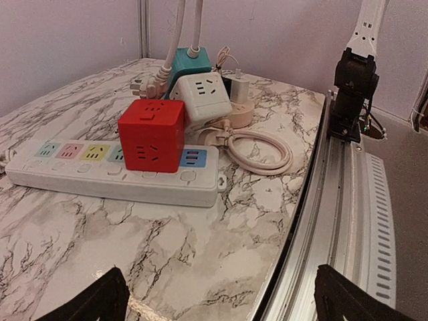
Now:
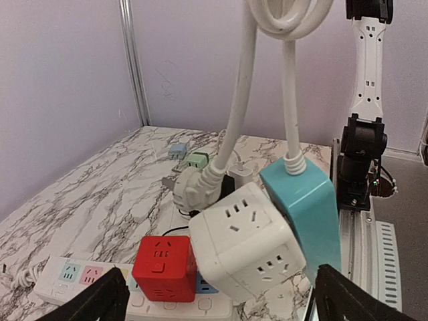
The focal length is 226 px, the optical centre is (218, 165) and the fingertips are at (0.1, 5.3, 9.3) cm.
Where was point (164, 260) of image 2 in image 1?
[154, 112]
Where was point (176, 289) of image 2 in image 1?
[161, 146]
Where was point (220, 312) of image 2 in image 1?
[204, 184]
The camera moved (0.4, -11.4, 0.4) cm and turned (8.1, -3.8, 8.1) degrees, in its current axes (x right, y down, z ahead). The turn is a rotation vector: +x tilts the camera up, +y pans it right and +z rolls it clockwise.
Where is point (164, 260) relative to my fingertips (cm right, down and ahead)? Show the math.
Same point in image 1: (154, 112)
Lens distortion: too large to triangulate
Depth by eye ≈ 22.1 cm
Right of the camera ≈ -5.7 cm
Down from the camera ≈ 10.1 cm
Offset = (right, down, depth) − fingertips = (-5.7, 10.1, 22.1) − (0.1, 5.3, 9.3) = (-5.8, 4.8, 12.8) cm
Is that point where the fingertips would close? no
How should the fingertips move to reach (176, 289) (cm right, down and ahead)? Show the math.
Same point in image 1: (161, 146)
Lens distortion: too large to triangulate
Depth by eye ≈ 21.4 cm
Right of the camera ≈ -4.5 cm
Down from the camera ≈ 13.3 cm
Offset = (right, down, depth) − fingertips = (-4.5, 13.3, 21.4) − (0.1, 5.3, 9.3) = (-4.6, 8.0, 12.1) cm
Is that point where the fingertips would close? no
